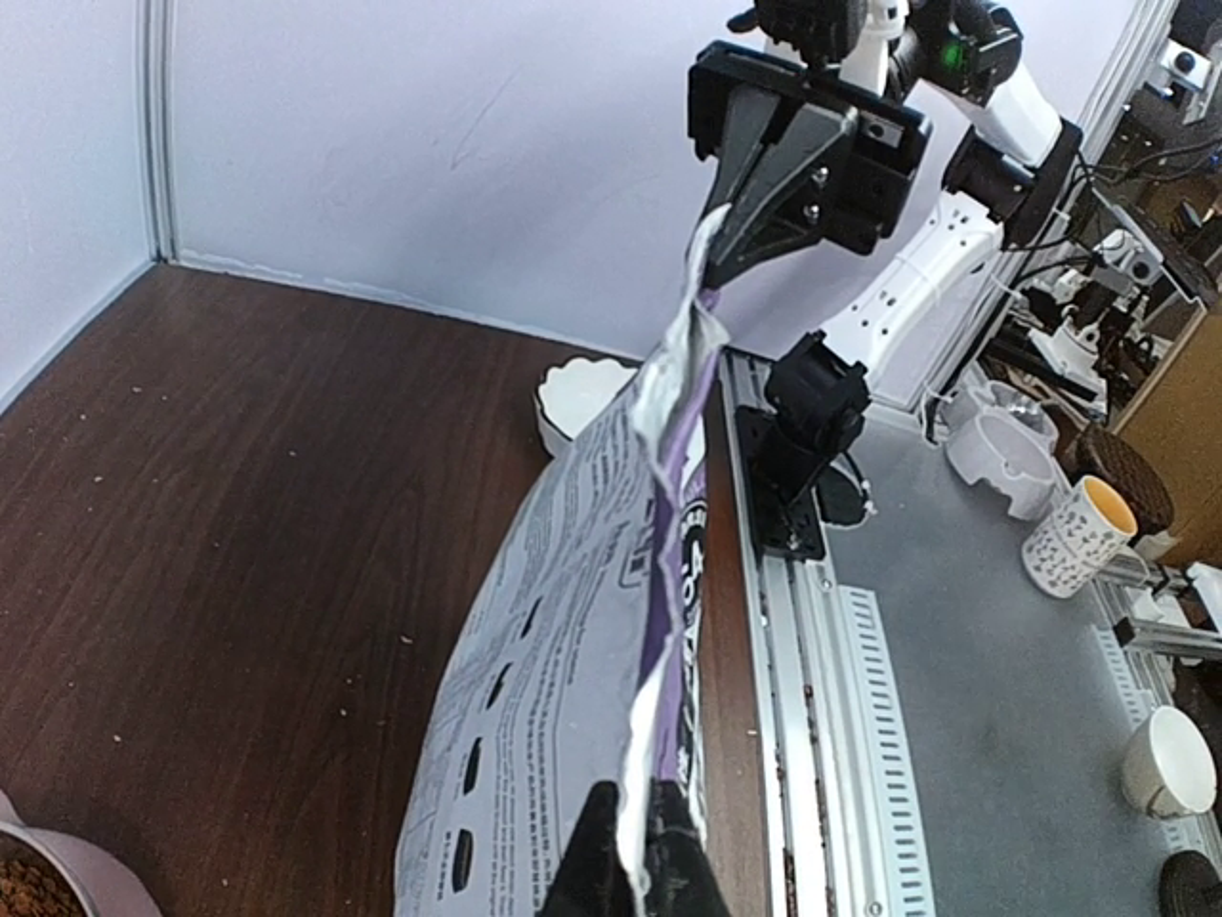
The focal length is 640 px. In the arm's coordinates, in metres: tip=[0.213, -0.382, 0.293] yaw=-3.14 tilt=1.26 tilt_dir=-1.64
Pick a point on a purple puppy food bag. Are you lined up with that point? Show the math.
Purple puppy food bag: at (566, 696)
Going straight down, the gripper lands at: (635, 811)
Error right in the image ≈ -0.007 m
Error up in the image ≈ 0.041 m
Image right, in the arm's axes = (cos(yaw), sin(yaw)) = (cos(-3.14), sin(-3.14)) = (-1.000, -0.002)
Image up, in the arm's axes = (-sin(yaw), cos(yaw)) = (0.002, -1.000)
Move = error right × image right + error up × image up = -0.007 × (-1.000, -0.002) + 0.041 × (0.002, -1.000) = (0.007, -0.041) m
New position = tip + move = (0.213, -0.382) + (0.007, -0.041) = (0.220, -0.423) m
Distance to move = √(0.007² + (-0.041)²) = 0.042 m
Lined up (within 0.02 m)? 0.042 ≥ 0.02, so no
